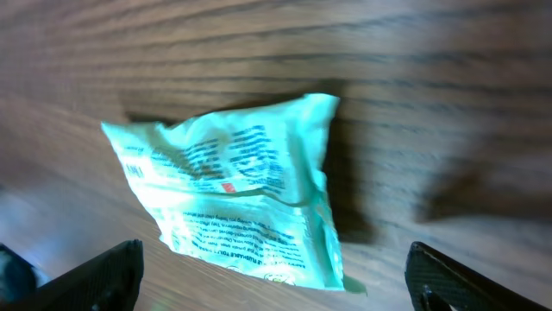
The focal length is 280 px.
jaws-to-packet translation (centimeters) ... 1.9 to the left; 1.6 up; 2.7 forward
